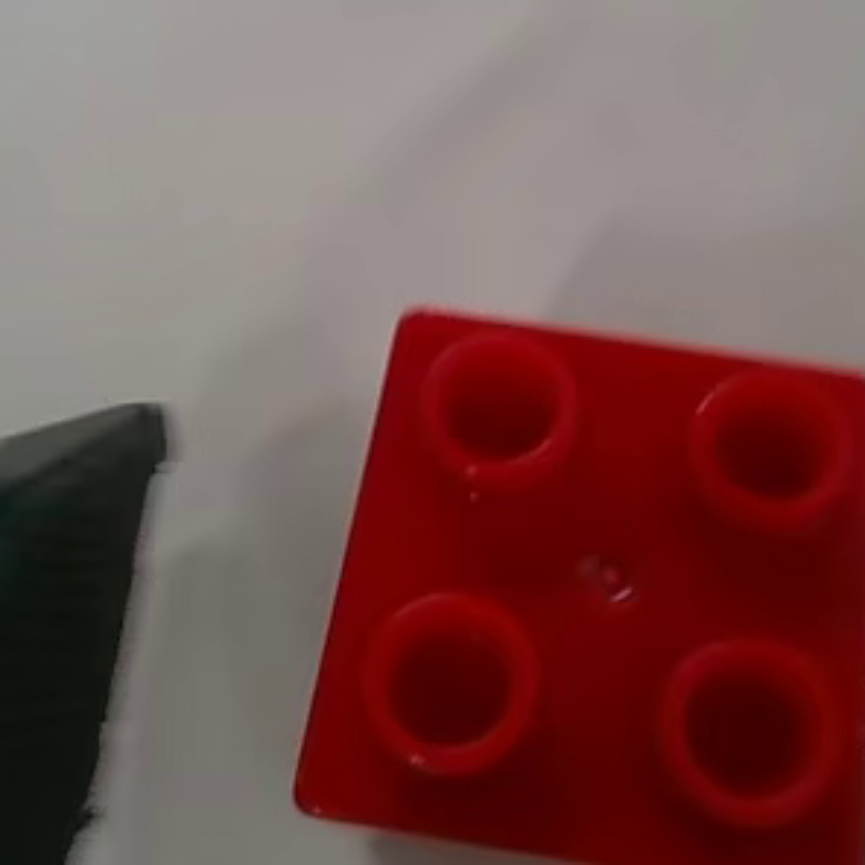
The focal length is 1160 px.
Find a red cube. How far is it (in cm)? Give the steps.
Pixel: (597, 658)
Opposite edges: (575, 861), (659, 345)
Size in the image = sqrt((659 - 575)^2 + (861 - 345)^2) = 523 px
Physical size ≈ 3.9 cm
Distance = focal length * physical size / size in the image = 1160 * 3.9 / 523 = 8.7 cm
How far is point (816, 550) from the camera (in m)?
0.086
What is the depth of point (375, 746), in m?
0.084
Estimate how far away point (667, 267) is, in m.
0.130
